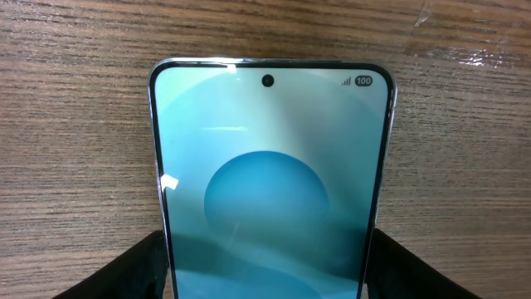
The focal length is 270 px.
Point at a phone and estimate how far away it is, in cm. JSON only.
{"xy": [271, 125], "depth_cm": 7.6}
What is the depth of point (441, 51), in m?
0.096
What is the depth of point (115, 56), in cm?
8.0
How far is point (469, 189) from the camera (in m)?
0.118
